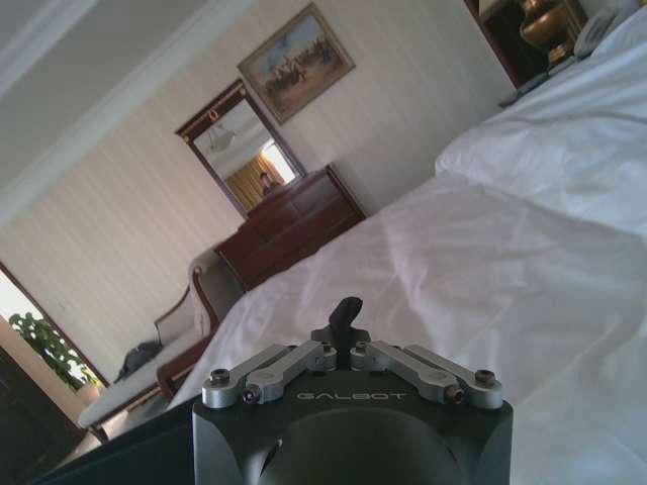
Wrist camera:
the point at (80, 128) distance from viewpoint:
3.5m.
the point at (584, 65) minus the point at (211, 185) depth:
-2.6m.
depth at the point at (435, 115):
3.3m.
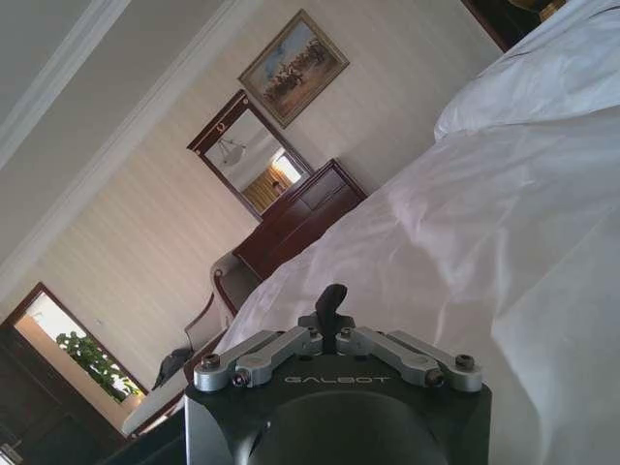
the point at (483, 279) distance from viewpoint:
0.4m.
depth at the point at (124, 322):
4.1m.
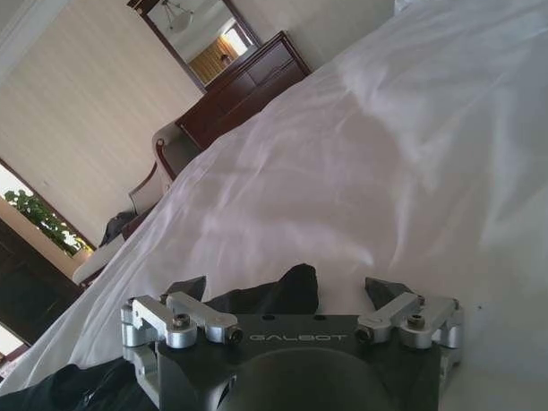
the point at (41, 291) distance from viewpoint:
4.4m.
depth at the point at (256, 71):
2.8m.
